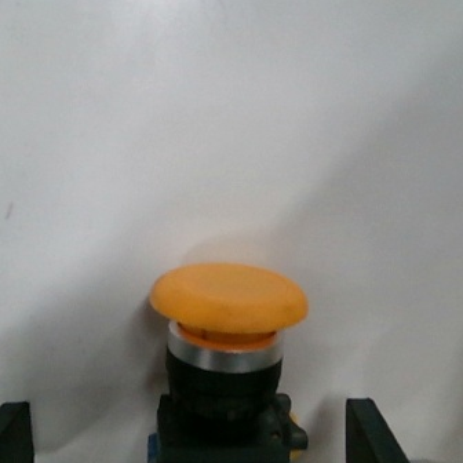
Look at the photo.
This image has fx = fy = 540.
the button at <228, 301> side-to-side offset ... Right 11 millimeters.
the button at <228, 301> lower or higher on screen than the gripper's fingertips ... Higher.
